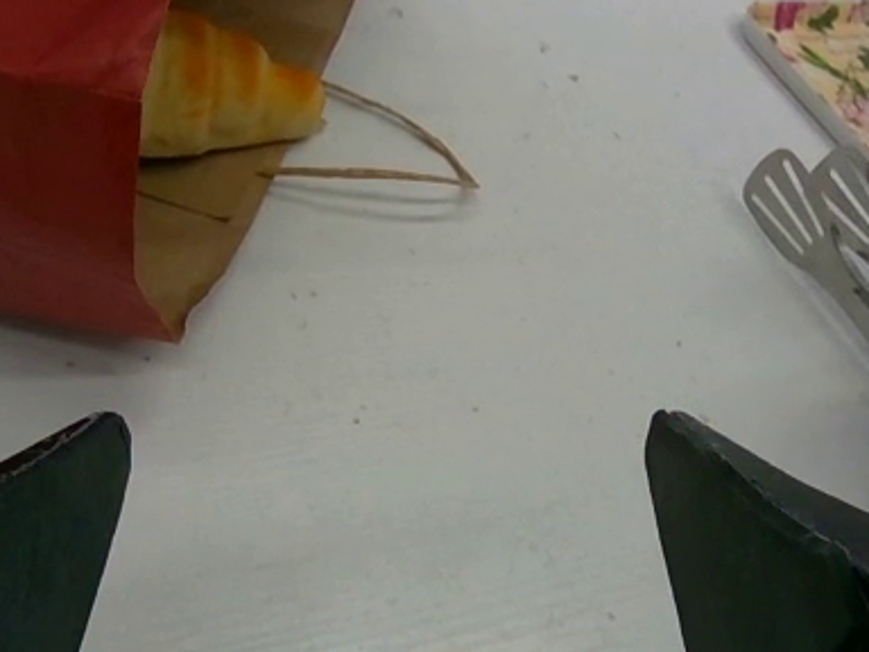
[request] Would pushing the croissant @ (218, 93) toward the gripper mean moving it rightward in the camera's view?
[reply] yes
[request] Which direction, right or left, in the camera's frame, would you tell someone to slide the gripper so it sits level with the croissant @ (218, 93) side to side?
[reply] left
